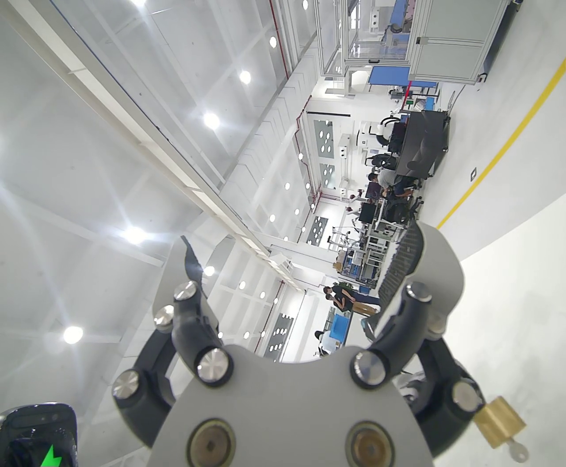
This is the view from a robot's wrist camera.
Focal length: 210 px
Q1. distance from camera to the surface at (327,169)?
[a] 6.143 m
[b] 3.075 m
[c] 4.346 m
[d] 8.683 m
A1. [d] 8.683 m

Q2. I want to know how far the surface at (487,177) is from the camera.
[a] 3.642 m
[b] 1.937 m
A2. [b] 1.937 m

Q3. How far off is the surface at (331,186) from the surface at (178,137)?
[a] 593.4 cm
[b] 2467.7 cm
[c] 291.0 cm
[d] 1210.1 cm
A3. [a] 593.4 cm

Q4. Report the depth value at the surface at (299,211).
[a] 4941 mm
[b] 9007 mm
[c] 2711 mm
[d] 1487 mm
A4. [b] 9007 mm

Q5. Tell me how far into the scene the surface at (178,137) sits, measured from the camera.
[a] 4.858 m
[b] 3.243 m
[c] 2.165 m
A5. [a] 4.858 m

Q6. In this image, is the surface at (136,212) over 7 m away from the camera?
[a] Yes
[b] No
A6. [b] No

